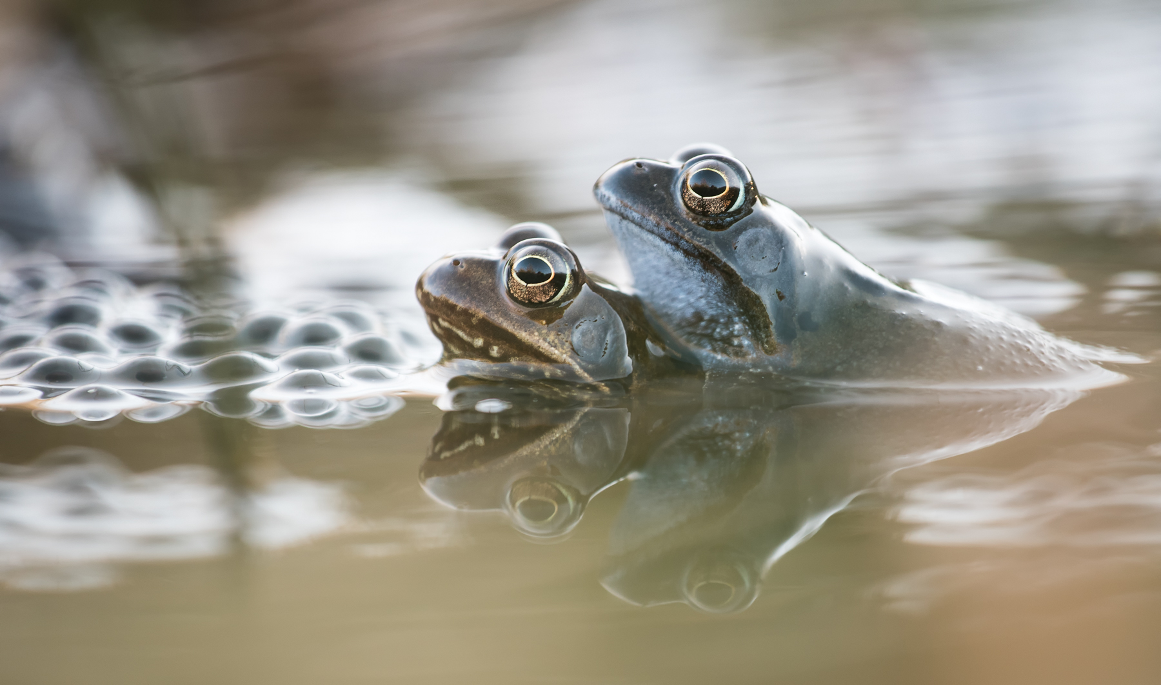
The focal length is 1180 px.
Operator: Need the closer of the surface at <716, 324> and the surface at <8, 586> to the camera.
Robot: surface at <8, 586>
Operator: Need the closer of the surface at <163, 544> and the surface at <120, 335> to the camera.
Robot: surface at <163, 544>
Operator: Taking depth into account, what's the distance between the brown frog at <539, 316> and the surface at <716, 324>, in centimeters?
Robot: 2.2
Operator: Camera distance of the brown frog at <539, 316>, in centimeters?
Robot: 12.9
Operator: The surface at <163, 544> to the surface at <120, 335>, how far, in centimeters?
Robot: 5.2
